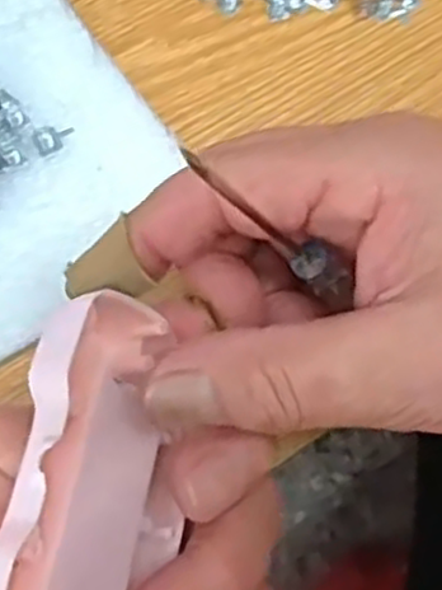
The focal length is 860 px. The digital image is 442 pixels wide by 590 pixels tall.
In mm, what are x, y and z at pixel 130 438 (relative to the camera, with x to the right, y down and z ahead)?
(-21, 32, 208)

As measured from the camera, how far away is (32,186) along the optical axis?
0.959ft

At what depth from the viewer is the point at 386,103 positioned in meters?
0.32

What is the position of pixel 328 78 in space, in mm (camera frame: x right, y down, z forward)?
(41, -82, 319)

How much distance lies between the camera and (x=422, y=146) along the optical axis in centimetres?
18.8

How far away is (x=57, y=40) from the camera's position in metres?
0.31

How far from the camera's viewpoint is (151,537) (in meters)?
0.21

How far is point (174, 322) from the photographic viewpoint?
0.723ft

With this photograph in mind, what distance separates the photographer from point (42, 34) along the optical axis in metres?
0.30

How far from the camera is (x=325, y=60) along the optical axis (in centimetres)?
32.1

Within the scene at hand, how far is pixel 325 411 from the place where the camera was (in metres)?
0.19
